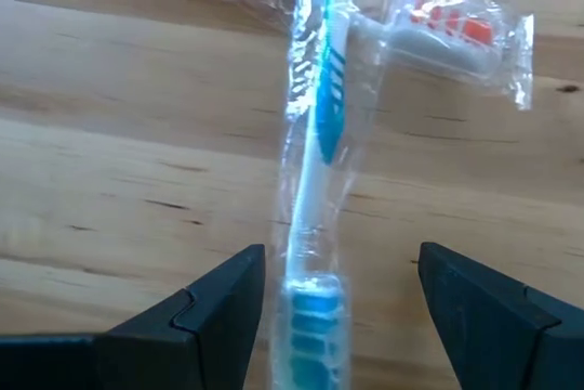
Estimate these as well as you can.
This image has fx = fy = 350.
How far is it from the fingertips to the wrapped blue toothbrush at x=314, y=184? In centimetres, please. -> 2.5
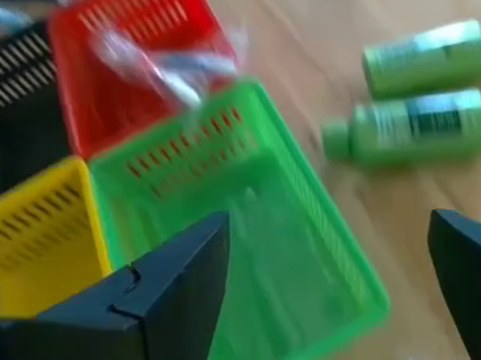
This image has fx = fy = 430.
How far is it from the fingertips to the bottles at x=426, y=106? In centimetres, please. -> 16.4
